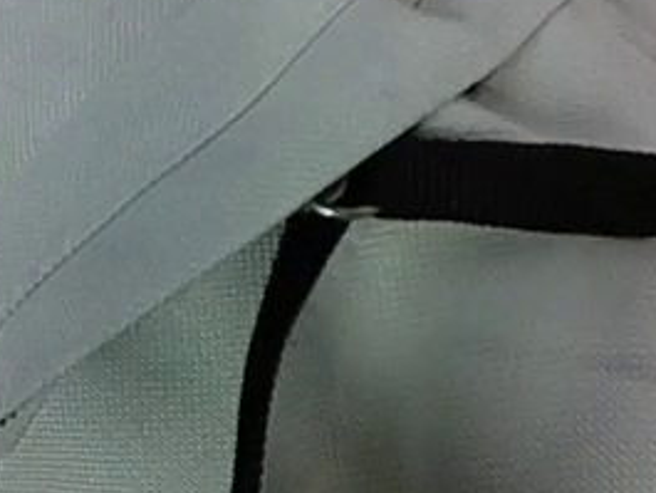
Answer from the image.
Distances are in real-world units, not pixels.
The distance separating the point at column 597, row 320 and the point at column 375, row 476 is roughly 1.5 in.
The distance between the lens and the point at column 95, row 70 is 5.4 in.
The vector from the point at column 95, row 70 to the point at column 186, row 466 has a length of 2.6 in.
